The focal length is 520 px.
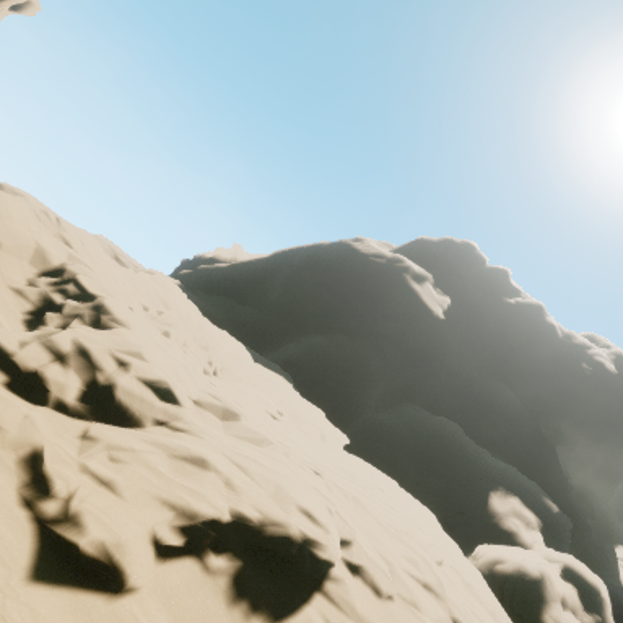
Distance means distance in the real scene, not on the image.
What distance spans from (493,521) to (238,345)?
735 inches

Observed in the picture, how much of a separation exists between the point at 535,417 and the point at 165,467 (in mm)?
44690

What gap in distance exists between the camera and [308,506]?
11726mm

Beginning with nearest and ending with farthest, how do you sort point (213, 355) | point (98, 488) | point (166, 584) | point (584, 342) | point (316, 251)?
1. point (166, 584)
2. point (98, 488)
3. point (213, 355)
4. point (316, 251)
5. point (584, 342)

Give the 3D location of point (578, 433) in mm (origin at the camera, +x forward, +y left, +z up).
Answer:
(49209, -25725, -11471)

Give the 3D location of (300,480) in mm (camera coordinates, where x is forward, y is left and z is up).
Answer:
(13207, 178, -3969)

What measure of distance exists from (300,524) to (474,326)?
4553 centimetres

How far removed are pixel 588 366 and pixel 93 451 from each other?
5301 centimetres

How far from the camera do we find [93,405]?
38.7ft

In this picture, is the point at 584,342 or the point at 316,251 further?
the point at 584,342

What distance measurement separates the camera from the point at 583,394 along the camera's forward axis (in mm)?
49798

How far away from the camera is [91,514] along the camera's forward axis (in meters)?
8.78

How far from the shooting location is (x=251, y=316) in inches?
1831

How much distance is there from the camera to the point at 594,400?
163 feet

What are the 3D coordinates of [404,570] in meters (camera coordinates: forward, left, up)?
(13.22, -2.33, -6.12)

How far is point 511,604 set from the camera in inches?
926

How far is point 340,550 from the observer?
11646 millimetres

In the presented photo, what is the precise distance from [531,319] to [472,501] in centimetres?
2873

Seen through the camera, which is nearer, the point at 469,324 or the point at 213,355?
the point at 213,355

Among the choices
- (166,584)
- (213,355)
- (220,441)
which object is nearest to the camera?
(166,584)

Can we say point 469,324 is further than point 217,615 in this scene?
Yes

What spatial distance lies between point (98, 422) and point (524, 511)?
97.0 ft

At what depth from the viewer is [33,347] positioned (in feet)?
38.6
